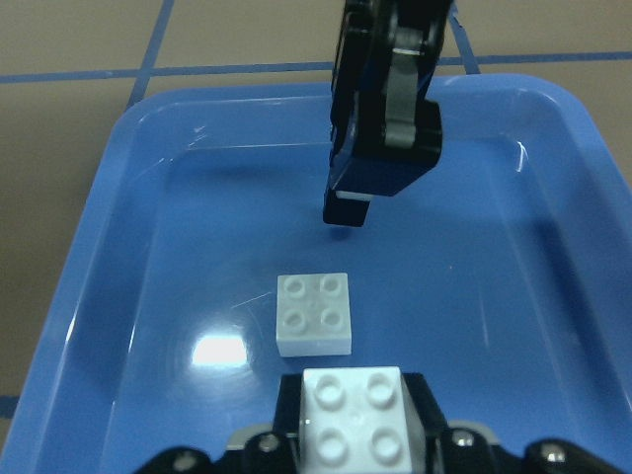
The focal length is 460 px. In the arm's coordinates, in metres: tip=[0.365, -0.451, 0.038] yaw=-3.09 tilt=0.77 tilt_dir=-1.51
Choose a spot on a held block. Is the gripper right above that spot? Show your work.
Held block: at (353, 404)
Going straight down, the gripper lands at: (351, 402)
Gap right in the picture ≈ -0.001 m
Gap up in the picture ≈ -0.007 m
Picture right, in the arm's axes = (cos(yaw), sin(yaw)) = (cos(-3.09), sin(-3.09)) = (-0.999, -0.052)
Picture up, in the arm's axes = (-sin(yaw), cos(yaw)) = (0.052, -0.999)
Move = gap right × picture right + gap up × picture up = -0.001 × (-0.999, -0.052) + (-0.007) × (0.052, -0.999) = (0.001, 0.007) m
Goal = tip + move = (0.365, -0.451) + (0.001, 0.007) = (0.366, -0.444) m
Distance to move = √(0.001² + 0.007²) = 0.007 m
Lined up (within 0.02 m)? 0.007 < 0.02, so yes
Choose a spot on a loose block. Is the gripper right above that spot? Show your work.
Loose block: at (313, 313)
Going straight down, the gripper lands at: (351, 402)
Gap right in the picture ≈ -0.014 m
Gap up in the picture ≈ 0.043 m
Picture right, in the arm's axes = (cos(yaw), sin(yaw)) = (cos(-3.09), sin(-3.09)) = (-0.999, -0.052)
Picture up, in the arm's axes = (-sin(yaw), cos(yaw)) = (0.052, -0.999)
Move = gap right × picture right + gap up × picture up = -0.014 × (-0.999, -0.052) + 0.043 × (0.052, -0.999) = (0.016, -0.042) m
Goal = tip + move = (0.365, -0.451) + (0.016, -0.042) = (0.381, -0.493) m
Distance to move = √(0.016² + (-0.042)²) = 0.045 m
Lined up (within 0.02 m)? 0.045 ≥ 0.02, so no
